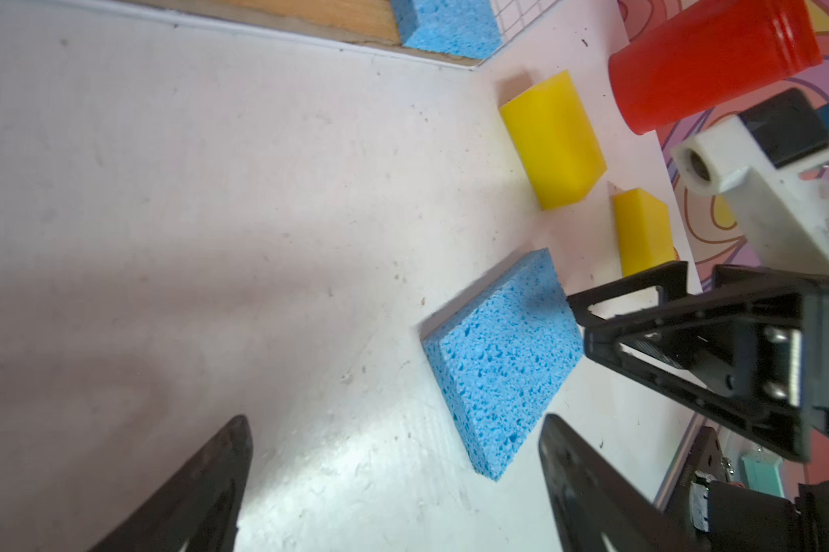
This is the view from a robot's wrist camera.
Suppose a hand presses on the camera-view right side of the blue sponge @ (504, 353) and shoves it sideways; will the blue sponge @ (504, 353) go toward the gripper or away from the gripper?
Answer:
Toward the gripper
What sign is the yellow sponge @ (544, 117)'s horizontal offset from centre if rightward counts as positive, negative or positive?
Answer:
Positive
